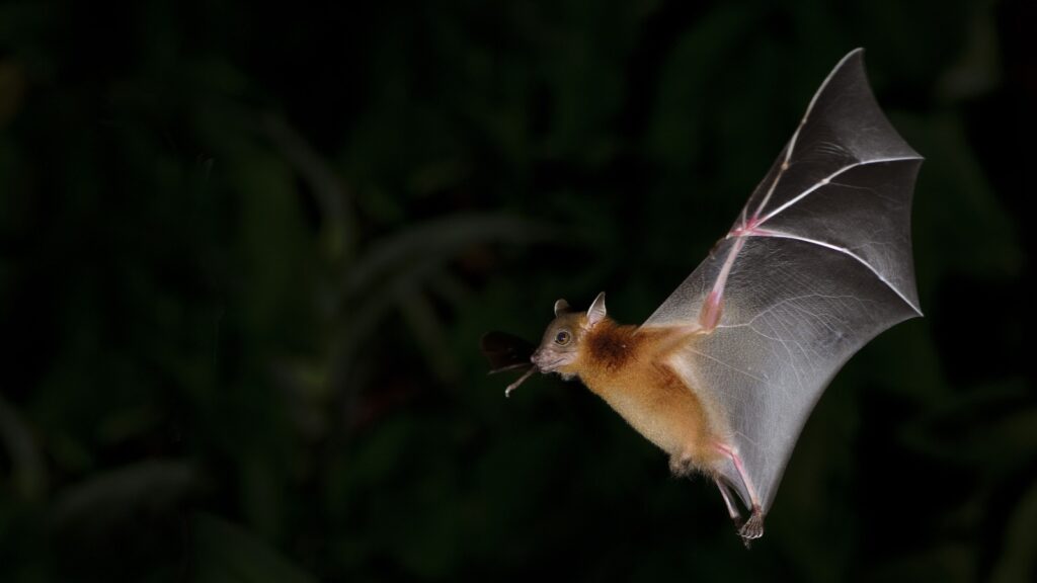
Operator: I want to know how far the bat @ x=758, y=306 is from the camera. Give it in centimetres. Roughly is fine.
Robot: 70 cm
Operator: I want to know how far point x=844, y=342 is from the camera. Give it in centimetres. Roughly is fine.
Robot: 71 cm
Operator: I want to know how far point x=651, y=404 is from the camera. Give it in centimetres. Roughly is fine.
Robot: 62 cm
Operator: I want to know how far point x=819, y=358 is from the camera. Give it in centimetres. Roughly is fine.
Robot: 70 cm
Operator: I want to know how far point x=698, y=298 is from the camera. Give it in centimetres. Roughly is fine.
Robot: 63 cm
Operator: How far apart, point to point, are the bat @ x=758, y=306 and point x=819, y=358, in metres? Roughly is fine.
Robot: 0.04 m
